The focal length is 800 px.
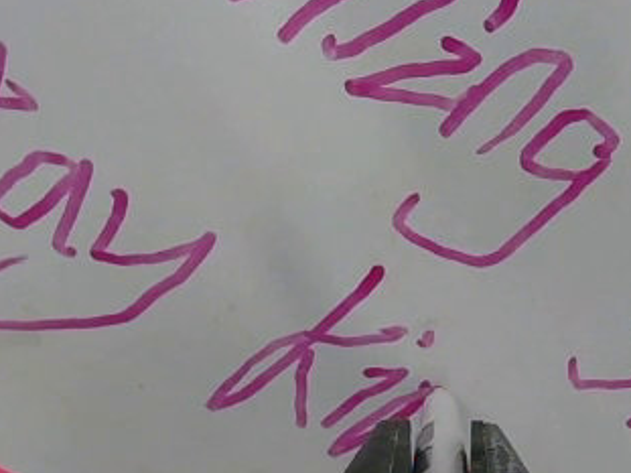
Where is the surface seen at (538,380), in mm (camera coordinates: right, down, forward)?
(49, 31, 169)

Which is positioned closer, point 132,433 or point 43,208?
point 43,208

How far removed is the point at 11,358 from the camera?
19.7 centimetres

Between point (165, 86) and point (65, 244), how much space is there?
1.72 inches

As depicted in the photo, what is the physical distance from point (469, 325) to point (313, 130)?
51 millimetres

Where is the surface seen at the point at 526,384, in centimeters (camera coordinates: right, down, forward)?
(4.6, 3.2, 17.0)

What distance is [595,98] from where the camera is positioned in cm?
13.9

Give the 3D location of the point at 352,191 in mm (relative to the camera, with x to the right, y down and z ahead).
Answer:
(7, -8, 158)

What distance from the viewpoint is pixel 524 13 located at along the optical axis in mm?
136

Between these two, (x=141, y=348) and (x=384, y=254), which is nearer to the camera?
(x=384, y=254)

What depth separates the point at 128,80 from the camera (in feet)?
0.52

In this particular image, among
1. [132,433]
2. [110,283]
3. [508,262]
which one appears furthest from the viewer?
[132,433]

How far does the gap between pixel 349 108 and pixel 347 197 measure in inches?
0.70

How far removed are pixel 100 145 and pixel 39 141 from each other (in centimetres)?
1.2

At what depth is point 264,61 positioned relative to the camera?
0.15 m

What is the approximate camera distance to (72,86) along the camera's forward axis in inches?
6.37

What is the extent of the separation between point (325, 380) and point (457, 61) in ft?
0.25

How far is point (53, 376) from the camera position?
0.646ft

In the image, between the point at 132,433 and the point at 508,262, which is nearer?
the point at 508,262

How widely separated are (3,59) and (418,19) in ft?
0.25

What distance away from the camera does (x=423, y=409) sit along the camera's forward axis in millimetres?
174

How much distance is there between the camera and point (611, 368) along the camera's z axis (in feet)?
0.54

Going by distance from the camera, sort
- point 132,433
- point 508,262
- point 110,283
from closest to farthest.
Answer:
point 508,262
point 110,283
point 132,433
